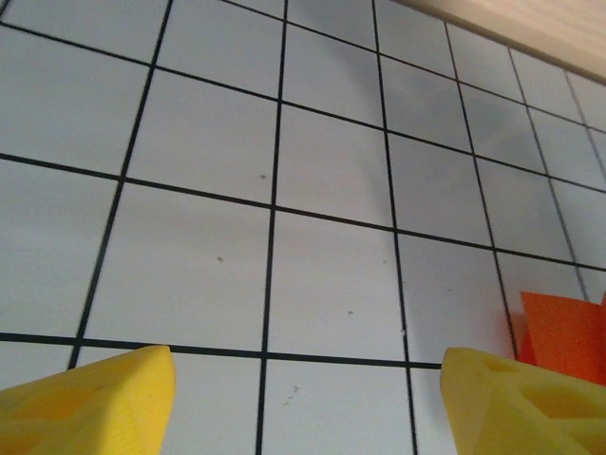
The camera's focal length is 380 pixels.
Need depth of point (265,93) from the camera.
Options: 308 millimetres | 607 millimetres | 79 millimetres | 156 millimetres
308 millimetres
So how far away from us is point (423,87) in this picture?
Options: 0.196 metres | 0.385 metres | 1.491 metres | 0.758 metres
0.385 metres
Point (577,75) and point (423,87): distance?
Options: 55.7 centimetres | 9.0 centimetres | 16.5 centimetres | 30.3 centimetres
30.3 centimetres
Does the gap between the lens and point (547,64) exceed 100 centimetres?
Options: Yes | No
No
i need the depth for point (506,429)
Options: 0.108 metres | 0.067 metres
0.067 metres
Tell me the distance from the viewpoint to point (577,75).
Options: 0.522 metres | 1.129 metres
0.522 metres
